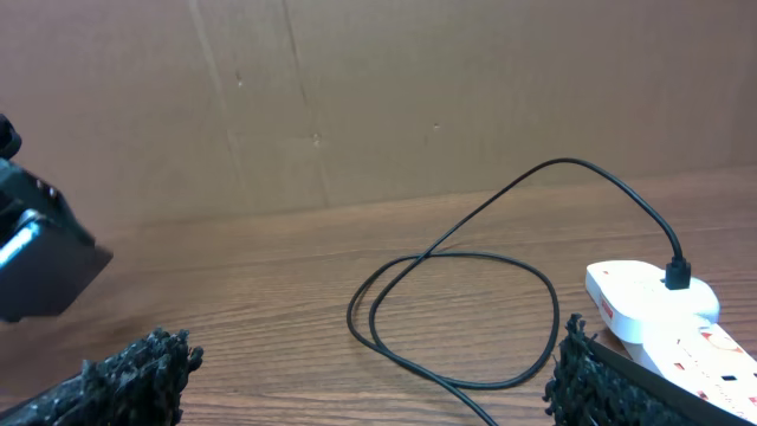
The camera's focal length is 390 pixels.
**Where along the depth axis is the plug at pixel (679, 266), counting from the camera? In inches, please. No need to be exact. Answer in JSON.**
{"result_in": 10}

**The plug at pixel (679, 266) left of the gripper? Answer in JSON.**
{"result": false}

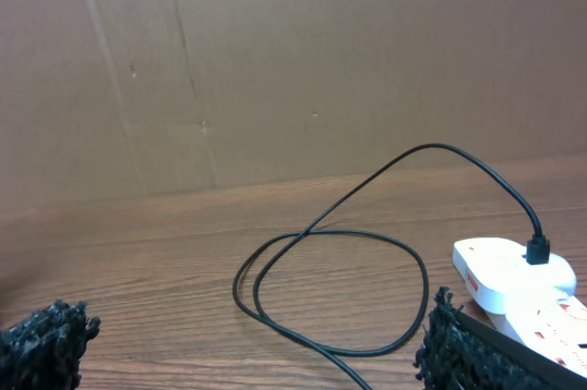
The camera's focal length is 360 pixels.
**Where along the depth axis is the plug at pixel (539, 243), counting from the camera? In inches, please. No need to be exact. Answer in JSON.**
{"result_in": 10}

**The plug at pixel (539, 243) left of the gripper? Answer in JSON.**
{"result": false}

